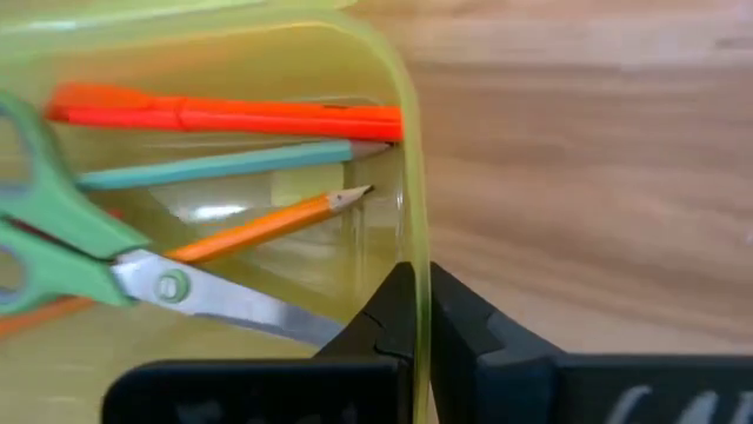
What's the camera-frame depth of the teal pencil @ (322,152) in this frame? 4.6 inches
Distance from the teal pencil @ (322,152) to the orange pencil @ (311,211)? 0.7 inches
